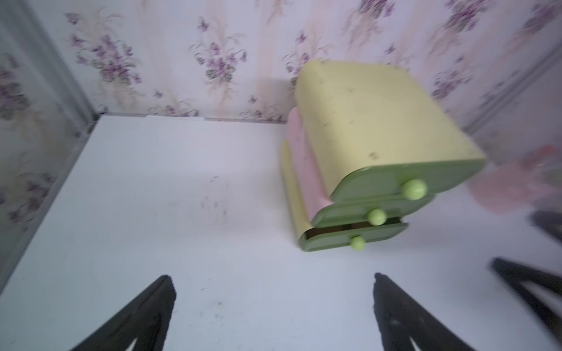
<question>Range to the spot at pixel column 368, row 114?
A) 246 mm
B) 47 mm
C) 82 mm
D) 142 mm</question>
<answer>A)</answer>
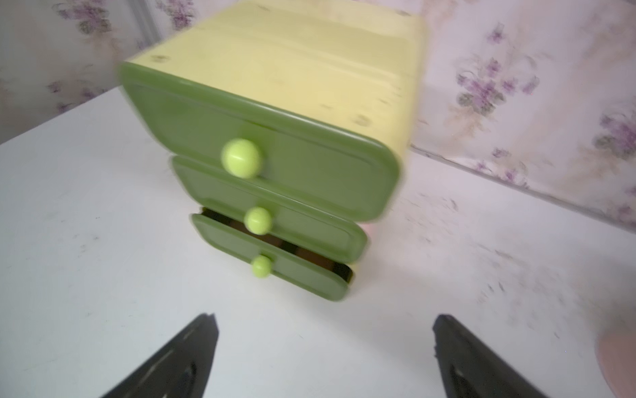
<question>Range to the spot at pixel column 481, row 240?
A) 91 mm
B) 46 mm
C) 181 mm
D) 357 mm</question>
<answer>D)</answer>
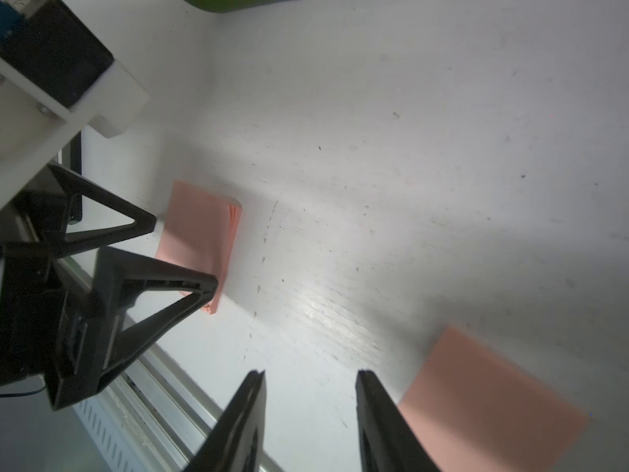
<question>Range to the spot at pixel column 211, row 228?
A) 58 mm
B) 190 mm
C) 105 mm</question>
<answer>B)</answer>
